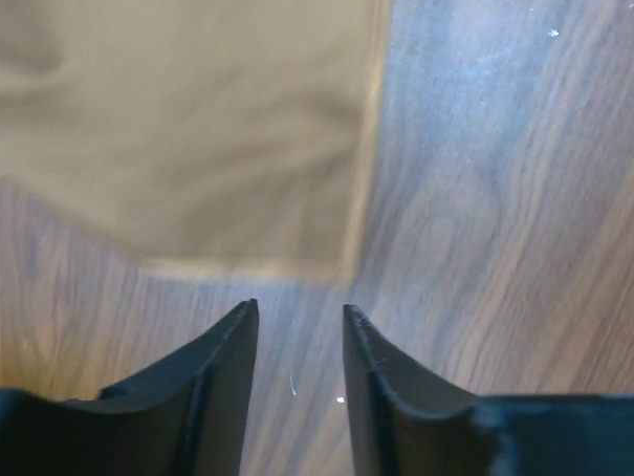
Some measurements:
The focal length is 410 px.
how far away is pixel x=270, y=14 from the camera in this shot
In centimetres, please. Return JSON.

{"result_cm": 17.8}

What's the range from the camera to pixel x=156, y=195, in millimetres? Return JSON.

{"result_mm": 203}

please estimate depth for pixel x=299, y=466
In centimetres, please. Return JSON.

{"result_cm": 23.7}

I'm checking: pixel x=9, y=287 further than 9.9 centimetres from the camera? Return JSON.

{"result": true}

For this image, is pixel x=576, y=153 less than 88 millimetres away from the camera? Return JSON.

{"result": false}

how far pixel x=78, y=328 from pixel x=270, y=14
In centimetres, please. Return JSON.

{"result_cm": 19.2}

